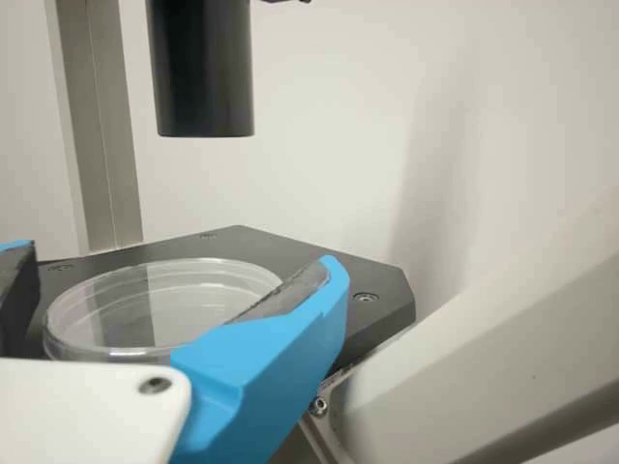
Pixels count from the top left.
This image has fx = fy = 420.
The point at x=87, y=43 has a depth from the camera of 0.260 m.
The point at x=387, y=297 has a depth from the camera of 0.211 m.
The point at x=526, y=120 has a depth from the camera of 0.290 m.
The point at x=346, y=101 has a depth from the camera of 0.382 m.
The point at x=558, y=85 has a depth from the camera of 0.274 m.
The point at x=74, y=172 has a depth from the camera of 0.274 m.
